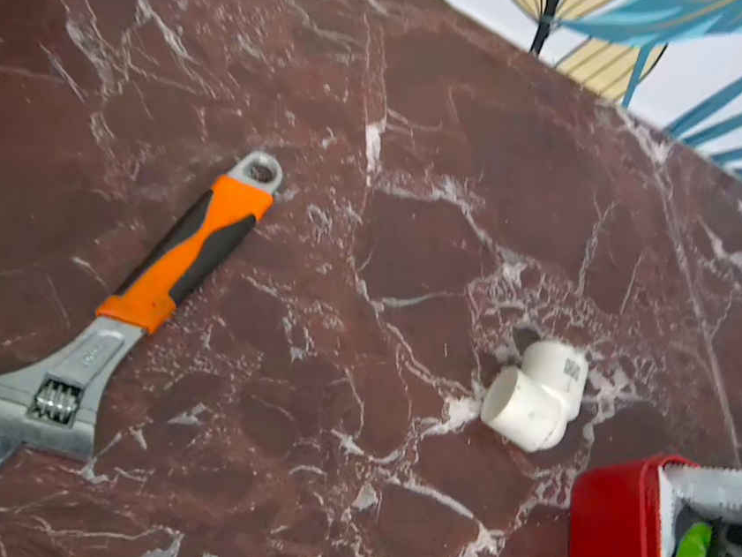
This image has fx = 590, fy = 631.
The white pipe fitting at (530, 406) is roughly 47 millimeters across.
